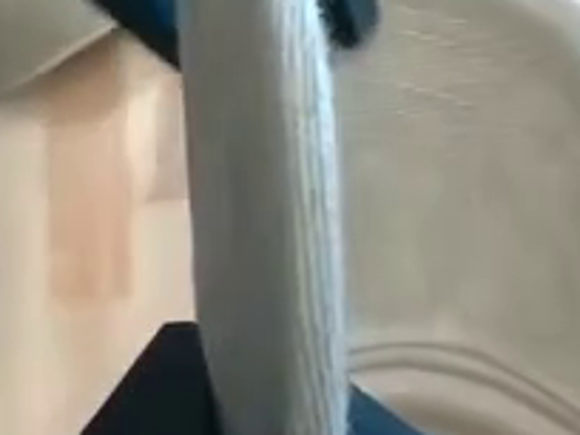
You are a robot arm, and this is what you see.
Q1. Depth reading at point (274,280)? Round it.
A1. 7cm

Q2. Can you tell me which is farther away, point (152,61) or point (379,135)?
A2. Point (152,61)

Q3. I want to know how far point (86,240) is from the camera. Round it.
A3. 47cm

